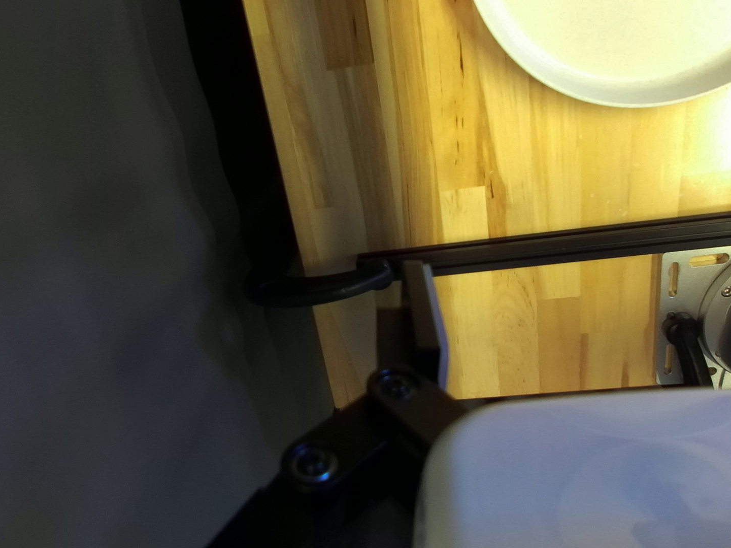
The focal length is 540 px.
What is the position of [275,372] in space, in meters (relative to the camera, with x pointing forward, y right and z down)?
(0.597, -0.100, 0.110)

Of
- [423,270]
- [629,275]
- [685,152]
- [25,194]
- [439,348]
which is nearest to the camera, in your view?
[439,348]

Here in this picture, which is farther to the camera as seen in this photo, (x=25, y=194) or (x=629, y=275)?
(x=629, y=275)

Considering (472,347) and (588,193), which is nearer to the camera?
(588,193)

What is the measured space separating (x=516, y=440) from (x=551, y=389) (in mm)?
437

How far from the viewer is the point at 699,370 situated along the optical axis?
42.0cm

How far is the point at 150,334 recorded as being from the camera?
40.1 cm

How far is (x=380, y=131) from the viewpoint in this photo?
1.308 ft

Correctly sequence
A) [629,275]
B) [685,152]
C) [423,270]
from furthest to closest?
1. [629,275]
2. [685,152]
3. [423,270]

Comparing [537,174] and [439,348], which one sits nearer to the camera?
[439,348]

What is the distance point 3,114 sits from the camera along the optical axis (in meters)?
0.301

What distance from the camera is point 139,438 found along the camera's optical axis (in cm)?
37.6

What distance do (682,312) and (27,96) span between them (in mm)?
488

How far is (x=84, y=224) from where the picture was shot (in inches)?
13.79

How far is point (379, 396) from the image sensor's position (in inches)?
3.89

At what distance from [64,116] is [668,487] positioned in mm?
384

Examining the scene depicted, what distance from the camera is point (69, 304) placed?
33.1cm

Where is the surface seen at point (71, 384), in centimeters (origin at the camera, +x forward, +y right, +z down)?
(32.4, -17.9, 6.7)

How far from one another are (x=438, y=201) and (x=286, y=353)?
290 mm

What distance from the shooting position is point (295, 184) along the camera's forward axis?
16.56 inches

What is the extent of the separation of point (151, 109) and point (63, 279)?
0.572 feet

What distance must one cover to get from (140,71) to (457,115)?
251 millimetres

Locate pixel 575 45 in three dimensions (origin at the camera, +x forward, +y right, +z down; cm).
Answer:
(36.2, 13.9, -15.1)
